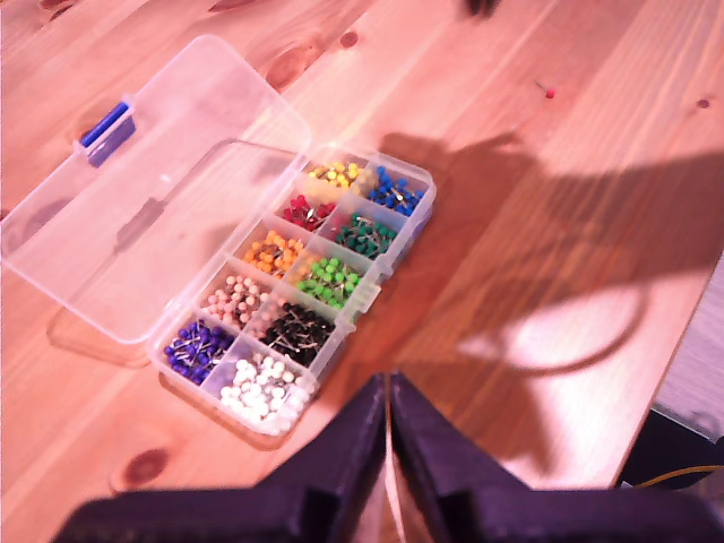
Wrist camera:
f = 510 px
Depth to the box at 272,289, please.
About 21.5 cm

Depth to pixel 480,348, please.
About 20.0 cm

Depth to pixel 431,181, please.
About 22.0 cm

Depth to pixel 589,194, please.
About 22.9 cm

Depth to pixel 278,256, please.
About 22.2 cm

